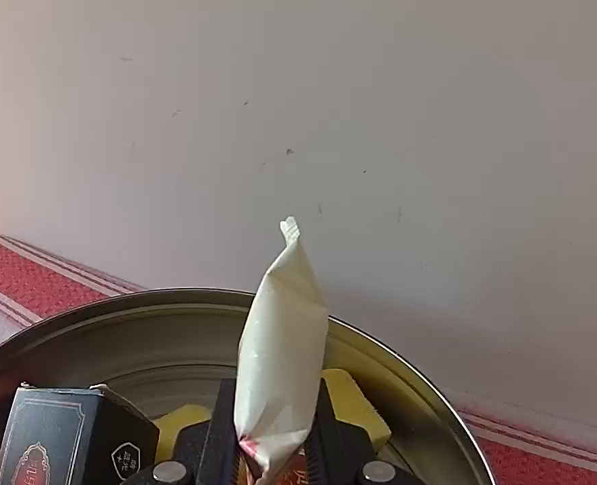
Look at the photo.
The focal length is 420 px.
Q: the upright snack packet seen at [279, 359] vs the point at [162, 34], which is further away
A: The point at [162, 34].
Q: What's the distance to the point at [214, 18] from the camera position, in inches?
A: 8 in.
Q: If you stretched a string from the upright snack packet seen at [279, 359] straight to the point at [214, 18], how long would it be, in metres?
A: 0.20 m.
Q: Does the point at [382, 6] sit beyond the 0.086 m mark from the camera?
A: Yep.
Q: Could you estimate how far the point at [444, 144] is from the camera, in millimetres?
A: 201 mm.
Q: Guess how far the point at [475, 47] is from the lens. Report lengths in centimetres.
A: 17 cm.
